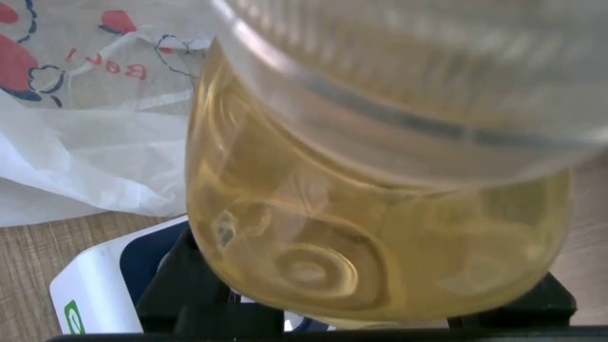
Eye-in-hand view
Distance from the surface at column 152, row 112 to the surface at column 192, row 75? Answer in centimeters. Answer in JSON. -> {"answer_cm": 6.8}
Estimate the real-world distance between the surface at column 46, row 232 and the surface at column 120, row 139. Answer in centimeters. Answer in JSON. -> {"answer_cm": 7.4}
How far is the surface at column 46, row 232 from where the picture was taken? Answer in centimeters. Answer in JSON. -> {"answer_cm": 16.4}
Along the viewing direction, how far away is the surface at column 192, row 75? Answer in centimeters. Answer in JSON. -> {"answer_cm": 29.5}
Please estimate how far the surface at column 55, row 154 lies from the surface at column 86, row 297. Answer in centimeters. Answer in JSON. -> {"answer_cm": 6.9}
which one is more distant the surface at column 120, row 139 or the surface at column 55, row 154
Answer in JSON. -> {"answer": "surface at column 120, row 139"}
